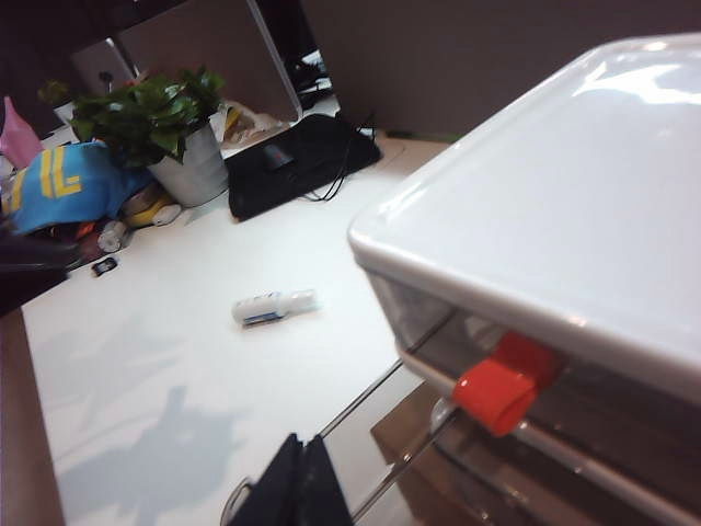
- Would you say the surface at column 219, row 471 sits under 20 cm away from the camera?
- No
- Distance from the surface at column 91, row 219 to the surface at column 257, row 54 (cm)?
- About 52.8 cm
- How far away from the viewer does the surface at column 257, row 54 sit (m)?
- About 1.171 m
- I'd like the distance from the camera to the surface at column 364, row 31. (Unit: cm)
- About 82.3 cm
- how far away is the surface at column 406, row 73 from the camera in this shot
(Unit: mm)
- About 804 mm
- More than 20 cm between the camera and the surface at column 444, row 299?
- No
